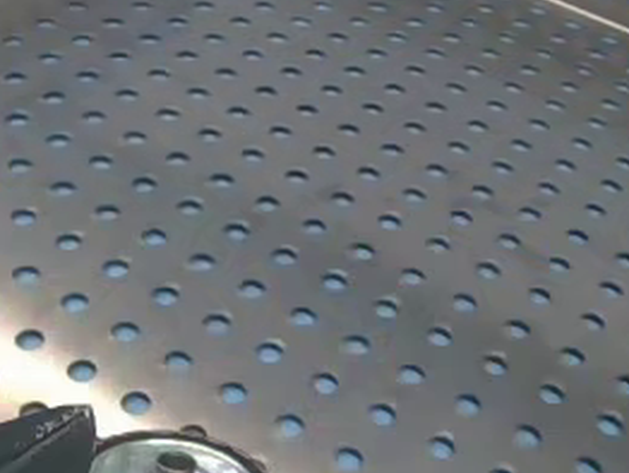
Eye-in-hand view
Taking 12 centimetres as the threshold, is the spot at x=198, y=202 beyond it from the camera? yes
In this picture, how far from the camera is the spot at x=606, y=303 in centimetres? 26.5
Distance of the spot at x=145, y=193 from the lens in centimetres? 27.0
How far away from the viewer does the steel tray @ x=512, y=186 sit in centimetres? 29.8
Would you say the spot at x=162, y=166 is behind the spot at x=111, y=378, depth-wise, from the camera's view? yes
